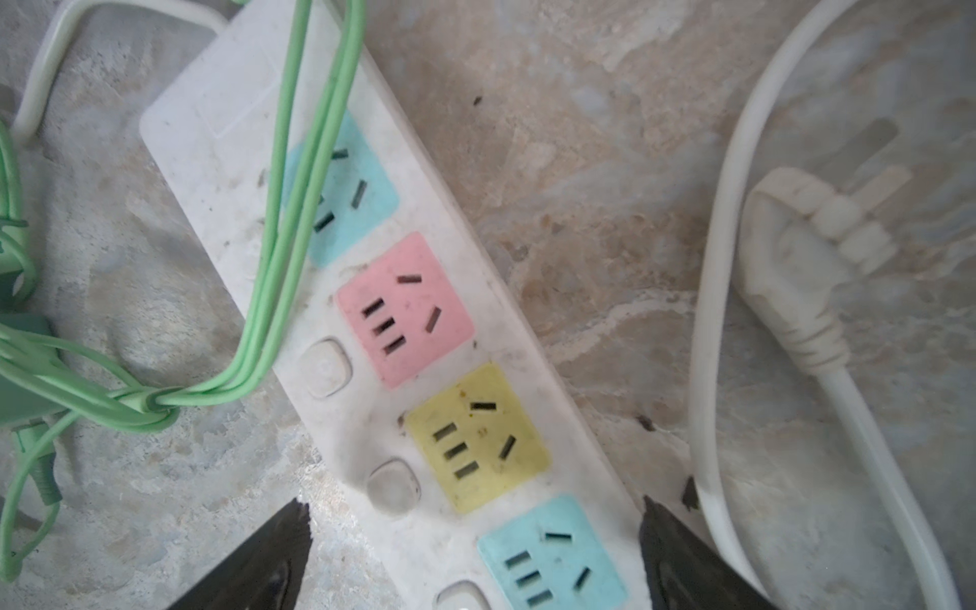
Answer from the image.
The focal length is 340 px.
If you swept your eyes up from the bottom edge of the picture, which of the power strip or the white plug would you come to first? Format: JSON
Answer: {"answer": "the power strip"}
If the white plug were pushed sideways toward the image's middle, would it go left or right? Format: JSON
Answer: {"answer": "left"}
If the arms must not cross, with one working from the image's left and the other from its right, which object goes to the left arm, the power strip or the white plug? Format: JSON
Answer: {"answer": "the power strip"}
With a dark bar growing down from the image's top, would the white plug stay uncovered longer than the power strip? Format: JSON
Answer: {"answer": "no"}
